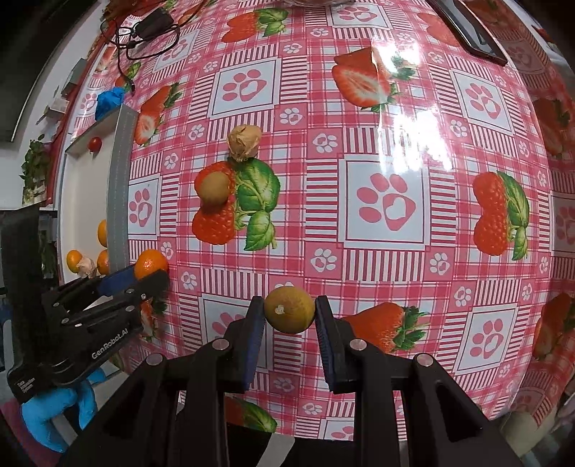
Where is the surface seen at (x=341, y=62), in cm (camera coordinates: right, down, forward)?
(5.1, -17.8, 15.7)

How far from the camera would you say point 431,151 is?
14.7cm

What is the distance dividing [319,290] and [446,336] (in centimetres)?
12.8

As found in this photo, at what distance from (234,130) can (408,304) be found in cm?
19.9

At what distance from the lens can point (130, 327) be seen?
10.8 cm

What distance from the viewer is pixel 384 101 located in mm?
152

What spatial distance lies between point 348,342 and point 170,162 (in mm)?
230

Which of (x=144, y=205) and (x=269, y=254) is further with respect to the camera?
(x=144, y=205)

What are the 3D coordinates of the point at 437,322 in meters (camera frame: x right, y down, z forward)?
(0.128, 0.067, 0.152)

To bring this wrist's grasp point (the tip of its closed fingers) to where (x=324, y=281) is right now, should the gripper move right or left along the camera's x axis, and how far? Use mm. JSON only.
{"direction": "right", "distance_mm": 27}

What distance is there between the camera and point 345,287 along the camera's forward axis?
16.8cm

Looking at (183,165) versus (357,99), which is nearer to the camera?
(357,99)

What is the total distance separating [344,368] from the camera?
0.217ft

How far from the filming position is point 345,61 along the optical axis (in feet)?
0.51

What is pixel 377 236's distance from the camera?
16.1 cm

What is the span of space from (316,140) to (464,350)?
9.40 inches

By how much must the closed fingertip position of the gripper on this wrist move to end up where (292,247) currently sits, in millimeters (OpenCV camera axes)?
(1, -34, 48)

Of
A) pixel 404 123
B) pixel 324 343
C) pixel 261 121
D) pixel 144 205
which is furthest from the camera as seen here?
pixel 144 205

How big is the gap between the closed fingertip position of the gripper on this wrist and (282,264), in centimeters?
5.5

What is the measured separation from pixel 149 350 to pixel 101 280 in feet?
0.43

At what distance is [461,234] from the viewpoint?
0.475 feet

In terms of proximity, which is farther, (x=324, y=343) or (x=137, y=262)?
(x=137, y=262)

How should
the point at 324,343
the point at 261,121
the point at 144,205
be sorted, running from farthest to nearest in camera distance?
the point at 144,205 > the point at 261,121 > the point at 324,343

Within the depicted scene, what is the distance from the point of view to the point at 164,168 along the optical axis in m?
0.20

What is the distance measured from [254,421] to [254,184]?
10.04 inches

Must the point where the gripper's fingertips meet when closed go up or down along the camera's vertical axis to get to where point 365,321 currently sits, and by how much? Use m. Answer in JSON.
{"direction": "down", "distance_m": 0.025}

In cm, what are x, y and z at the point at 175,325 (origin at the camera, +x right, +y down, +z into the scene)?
(-12.6, 8.9, 20.9)
